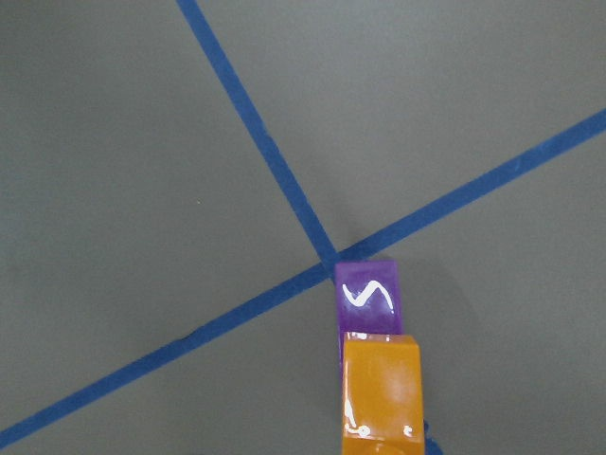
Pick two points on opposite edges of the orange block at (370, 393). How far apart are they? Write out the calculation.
Real size ~ 3.1 cm
Opposite edges: (343, 393), (421, 393)
Size in the image = 421 - 343 = 78 px
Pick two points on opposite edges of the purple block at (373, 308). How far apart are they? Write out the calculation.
Real size ~ 3.0 cm
Opposite edges: (338, 311), (401, 306)
Size in the image = sqrt((401 - 338)**2 + (311 - 306)**2) = 63 px
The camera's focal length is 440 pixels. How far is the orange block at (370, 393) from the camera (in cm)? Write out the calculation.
Distance from the camera = focal length * real size / size in the image = 440 * 3.1 / 78 = 17.5 cm
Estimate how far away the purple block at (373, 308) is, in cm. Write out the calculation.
Distance from the camera = focal length * real size / size in the image = 440 * 3.0 / 63 = 21.0 cm
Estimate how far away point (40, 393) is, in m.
0.267
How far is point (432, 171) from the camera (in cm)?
23.4
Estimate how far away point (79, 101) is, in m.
0.265
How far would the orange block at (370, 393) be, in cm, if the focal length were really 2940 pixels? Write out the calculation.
Distance from the camera = focal length * real size / size in the image = 2940 * 3.1 / 78 = 116.8 cm
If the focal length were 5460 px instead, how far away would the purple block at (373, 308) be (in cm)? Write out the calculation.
Distance from the camera = focal length * real size / size in the image = 5460 * 3.0 / 63 = 260.0 cm
